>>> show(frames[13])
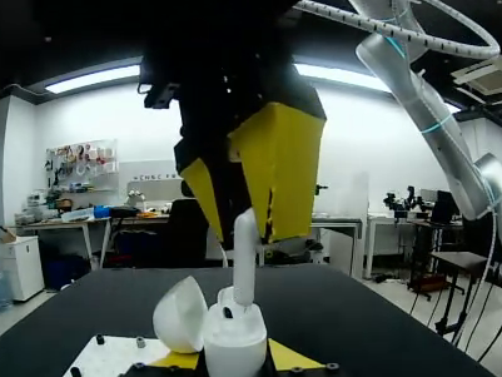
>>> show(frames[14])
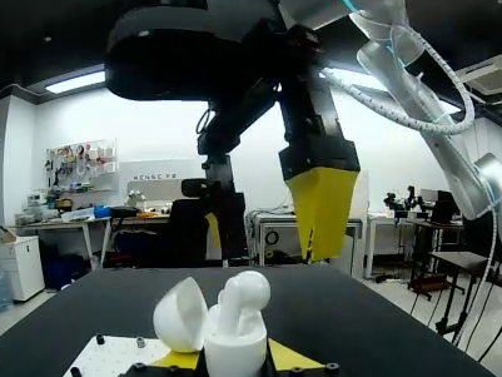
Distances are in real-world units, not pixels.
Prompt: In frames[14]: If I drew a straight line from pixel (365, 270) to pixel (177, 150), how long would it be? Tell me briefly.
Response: Close to 2.67m.

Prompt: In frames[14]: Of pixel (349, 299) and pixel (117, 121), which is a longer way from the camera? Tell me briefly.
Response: It's pixel (117, 121).

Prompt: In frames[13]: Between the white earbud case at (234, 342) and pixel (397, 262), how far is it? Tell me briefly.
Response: Best guess: 3.94m.

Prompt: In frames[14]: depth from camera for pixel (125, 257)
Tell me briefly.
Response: Approximately 2.44m.

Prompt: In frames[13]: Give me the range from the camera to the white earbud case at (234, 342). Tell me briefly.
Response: 0.08m.

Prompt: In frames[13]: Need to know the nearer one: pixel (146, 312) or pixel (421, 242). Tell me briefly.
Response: Pixel (146, 312) is closest.

